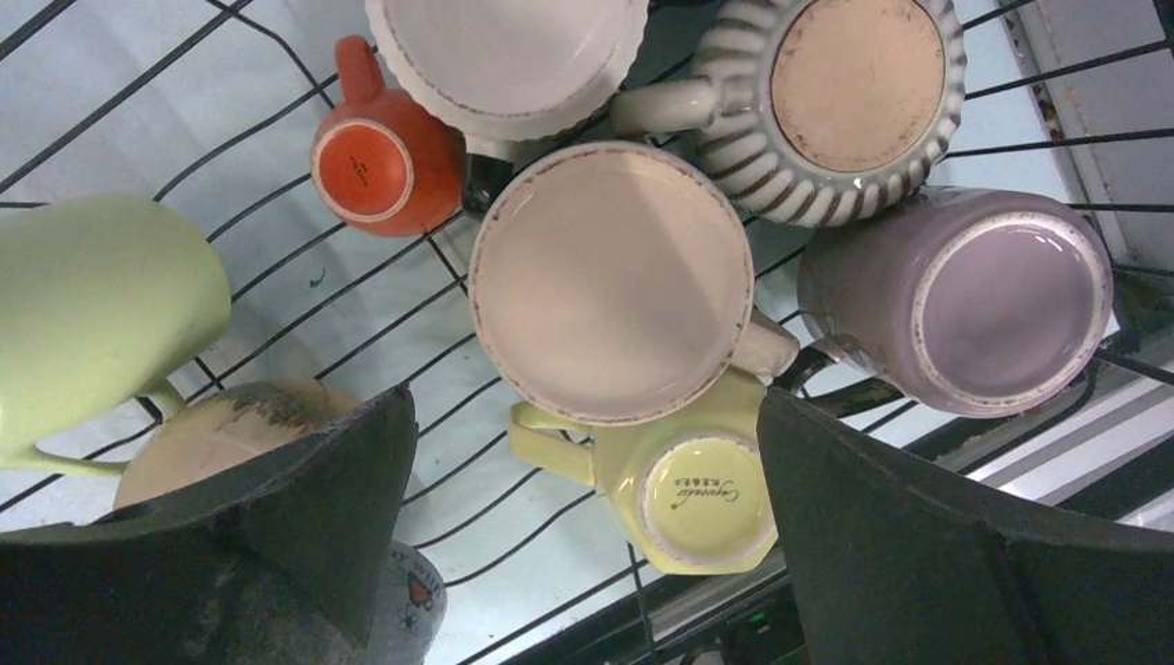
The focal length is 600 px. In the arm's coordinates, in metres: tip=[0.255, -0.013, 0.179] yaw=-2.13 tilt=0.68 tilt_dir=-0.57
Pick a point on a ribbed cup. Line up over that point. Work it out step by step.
Ribbed cup: pixel (852, 104)
Going straight down, the gripper lands at: (585, 387)
Offset right in the picture: about 0.091 m
Offset up in the picture: about 0.081 m
Picture right, in the arm's axes = (cos(yaw), sin(yaw)) = (cos(-2.13), sin(-2.13)) = (-0.531, -0.848)
Picture up, in the arm's axes = (-sin(yaw), cos(yaw)) = (0.848, -0.531)
Move = offset right * picture right + offset up * picture up = 0.091 * (-0.531, -0.848) + 0.081 * (0.848, -0.531) = (0.020, -0.120) m
New position = tip + move = (0.255, -0.013) + (0.020, -0.120) = (0.275, -0.133) m
Length of the move = sqrt(0.020^2 + (-0.120)^2) = 0.122 m
Lined up already (within 0.02 m)? 0.122 >= 0.02, so no
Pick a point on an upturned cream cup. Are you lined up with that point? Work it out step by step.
Upturned cream cup: pixel (609, 284)
Going straight down, the gripper lands at: (585, 387)
Offset right in the picture: about 0.006 m
Offset up in the picture: about 0.028 m
Picture right, in the arm's axes = (cos(yaw), sin(yaw)) = (cos(-2.13), sin(-2.13)) = (-0.531, -0.848)
Picture up, in the arm's axes = (-sin(yaw), cos(yaw)) = (0.848, -0.531)
Move = offset right * picture right + offset up * picture up = 0.006 * (-0.531, -0.848) + 0.028 * (0.848, -0.531) = (0.021, -0.020) m
New position = tip + move = (0.255, -0.013) + (0.021, -0.020) = (0.276, -0.033) m
Length of the move = sqrt(0.021^2 + (-0.020)^2) = 0.029 m
Lined up (within 0.02 m)? 0.029 >= 0.02, so no
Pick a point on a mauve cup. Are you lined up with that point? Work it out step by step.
Mauve cup: pixel (969, 298)
Going straight down, the gripper lands at: (585, 387)
Offset right in the picture: about 0.136 m
Offset up in the picture: about 0.015 m
Picture right, in the arm's axes = (cos(yaw), sin(yaw)) = (cos(-2.13), sin(-2.13)) = (-0.531, -0.848)
Picture up, in the arm's axes = (-sin(yaw), cos(yaw)) = (0.848, -0.531)
Move = offset right * picture right + offset up * picture up = 0.136 * (-0.531, -0.848) + 0.015 * (0.848, -0.531) = (-0.059, -0.123) m
New position = tip + move = (0.255, -0.013) + (-0.059, -0.123) = (0.196, -0.136) m
Length of the move = sqrt((-0.059)^2 + (-0.123)^2) = 0.136 m
Lined up (within 0.02 m)? 0.136 >= 0.02, so no
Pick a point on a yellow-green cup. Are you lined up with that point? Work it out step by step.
Yellow-green cup: pixel (699, 492)
Going straight down, the gripper lands at: (585, 387)
Offset right in the picture: about 0.038 m
Offset up in the picture: about -0.045 m
Picture right, in the arm's axes = (cos(yaw), sin(yaw)) = (cos(-2.13), sin(-2.13)) = (-0.531, -0.848)
Picture up, in the arm's axes = (-sin(yaw), cos(yaw)) = (0.848, -0.531)
Move = offset right * picture right + offset up * picture up = 0.038 * (-0.531, -0.848) + (-0.045) * (0.848, -0.531) = (-0.058, -0.008) m
New position = tip + move = (0.255, -0.013) + (-0.058, -0.008) = (0.197, -0.021) m
Length of the move = sqrt((-0.058)^2 + (-0.008)^2) = 0.059 m
Lined up (within 0.02 m)? 0.059 >= 0.02, so no
